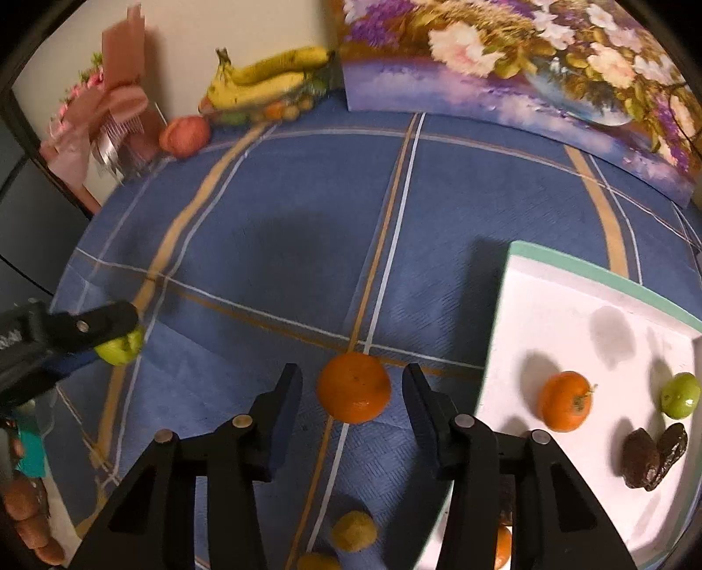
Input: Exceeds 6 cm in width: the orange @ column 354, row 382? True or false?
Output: false
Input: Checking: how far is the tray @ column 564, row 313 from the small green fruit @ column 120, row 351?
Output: around 273 mm
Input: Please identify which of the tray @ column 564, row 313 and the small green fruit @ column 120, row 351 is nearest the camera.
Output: the small green fruit
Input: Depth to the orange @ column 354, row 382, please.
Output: around 126 mm
